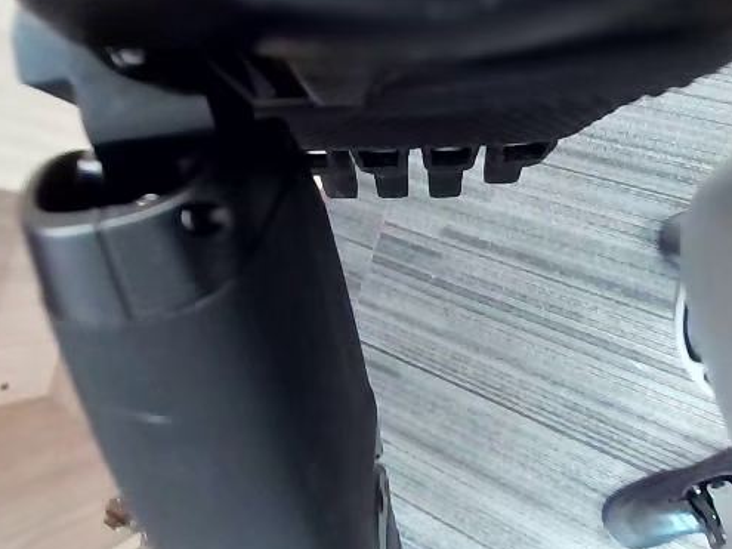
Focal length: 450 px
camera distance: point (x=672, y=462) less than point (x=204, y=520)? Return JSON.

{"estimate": false}

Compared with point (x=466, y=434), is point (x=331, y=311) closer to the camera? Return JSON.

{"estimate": true}

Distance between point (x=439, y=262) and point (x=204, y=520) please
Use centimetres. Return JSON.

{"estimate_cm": 59.0}

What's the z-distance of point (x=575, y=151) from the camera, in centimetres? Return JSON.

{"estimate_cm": 56.9}

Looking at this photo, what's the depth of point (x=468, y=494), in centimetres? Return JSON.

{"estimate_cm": 61.7}

